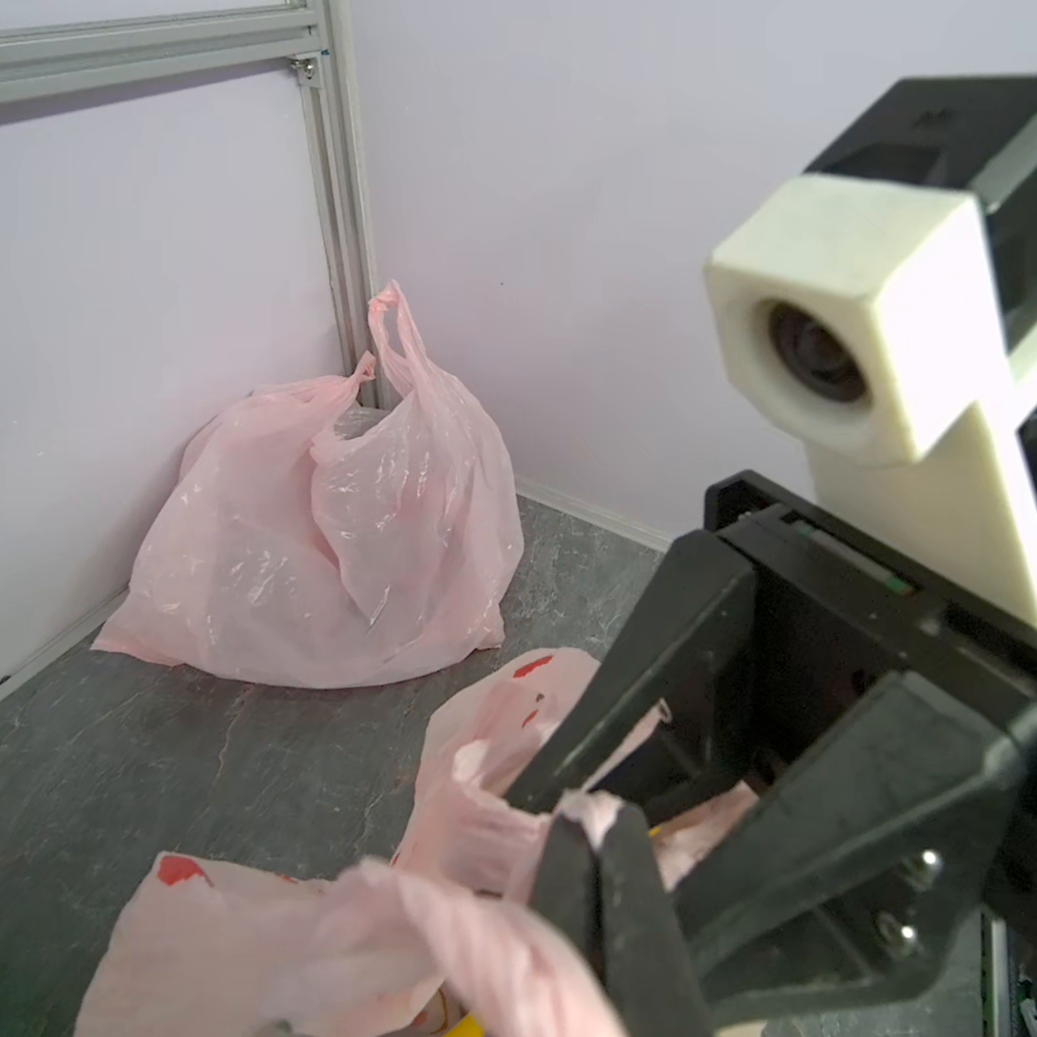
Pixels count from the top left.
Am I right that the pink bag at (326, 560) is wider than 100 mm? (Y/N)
Y
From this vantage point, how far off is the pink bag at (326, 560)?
Around 562 mm
